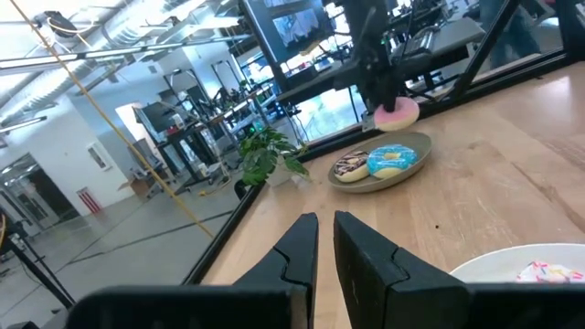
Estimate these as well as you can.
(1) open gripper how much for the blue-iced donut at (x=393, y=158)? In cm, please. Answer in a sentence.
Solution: The span of the blue-iced donut at (x=393, y=158) from edge to edge is 8cm.
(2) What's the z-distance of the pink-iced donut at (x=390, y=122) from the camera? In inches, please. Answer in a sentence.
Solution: The estimated depth of the pink-iced donut at (x=390, y=122) from the camera is 21in.
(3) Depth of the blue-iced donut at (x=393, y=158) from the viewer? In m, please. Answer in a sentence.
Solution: Relative to the camera, the blue-iced donut at (x=393, y=158) sits at a depth of 0.49m.
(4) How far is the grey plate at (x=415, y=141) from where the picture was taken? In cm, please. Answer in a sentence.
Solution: The camera is separated from the grey plate at (x=415, y=141) by 56cm.
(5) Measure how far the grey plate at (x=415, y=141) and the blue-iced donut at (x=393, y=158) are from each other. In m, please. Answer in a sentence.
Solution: The vector from the grey plate at (x=415, y=141) to the blue-iced donut at (x=393, y=158) has a length of 0.10m.
